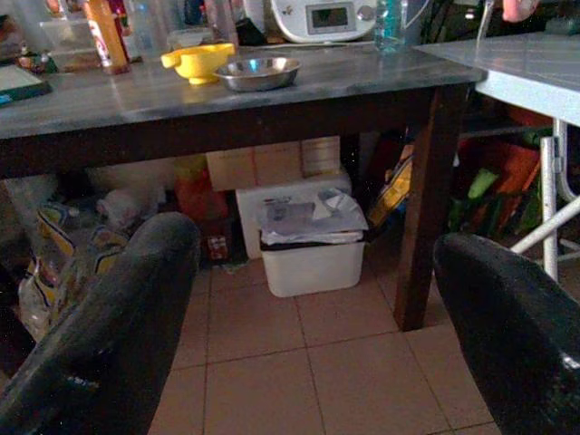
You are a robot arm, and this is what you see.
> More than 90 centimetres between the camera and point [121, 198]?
yes
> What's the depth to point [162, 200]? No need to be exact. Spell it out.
one hundred twenty-five centimetres
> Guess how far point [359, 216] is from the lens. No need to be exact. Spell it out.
one hundred seven centimetres
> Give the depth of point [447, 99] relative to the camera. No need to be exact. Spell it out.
sixty-five centimetres
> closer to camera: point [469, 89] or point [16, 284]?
point [469, 89]
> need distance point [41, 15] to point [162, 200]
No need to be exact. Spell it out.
sixty centimetres
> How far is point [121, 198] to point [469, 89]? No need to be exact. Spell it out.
one hundred three centimetres
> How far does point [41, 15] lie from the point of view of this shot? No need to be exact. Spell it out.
one hundred centimetres
